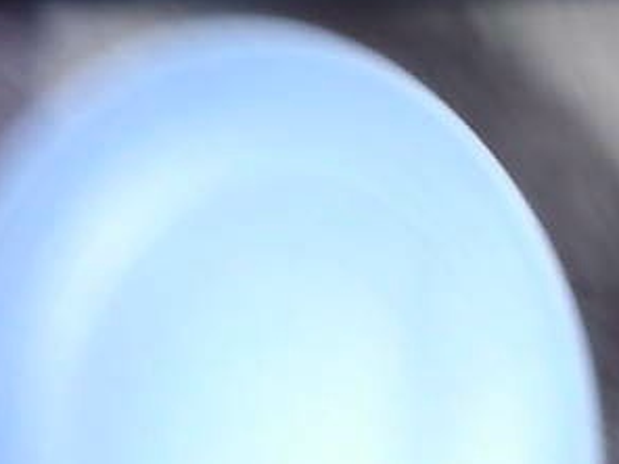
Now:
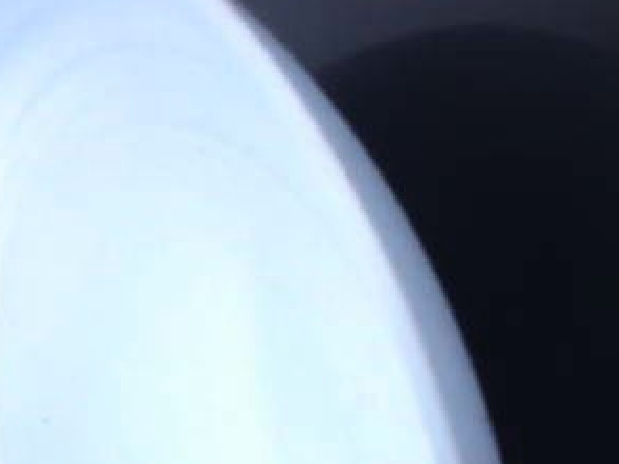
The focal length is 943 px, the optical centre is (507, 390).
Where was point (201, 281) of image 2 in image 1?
out of view
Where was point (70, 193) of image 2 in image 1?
out of view
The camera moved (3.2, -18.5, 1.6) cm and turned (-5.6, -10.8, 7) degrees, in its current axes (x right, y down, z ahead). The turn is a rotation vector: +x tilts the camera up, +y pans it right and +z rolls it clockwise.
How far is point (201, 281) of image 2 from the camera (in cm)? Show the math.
Same point in image 1: out of view, so can't triangulate
Depth ~ 15.4 cm
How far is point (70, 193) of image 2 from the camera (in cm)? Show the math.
Same point in image 1: out of view, so can't triangulate
Depth ~ 17.1 cm
